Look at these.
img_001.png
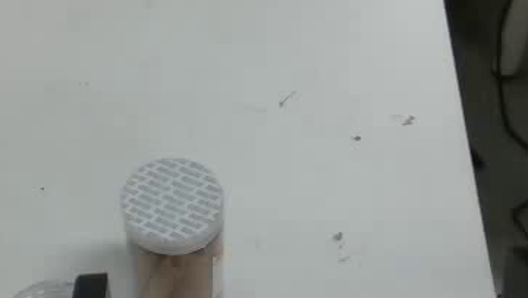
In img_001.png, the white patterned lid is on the left.
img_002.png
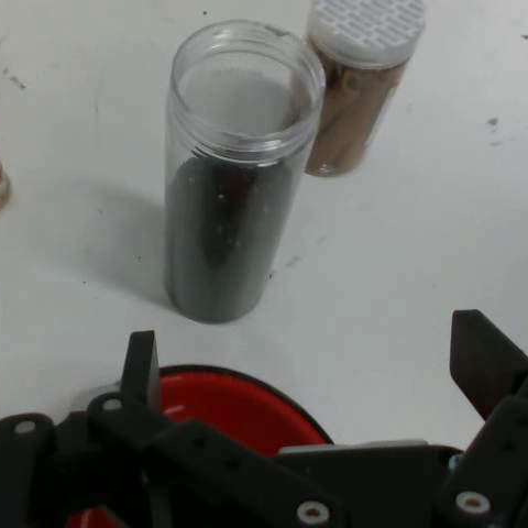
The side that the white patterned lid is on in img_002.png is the right.
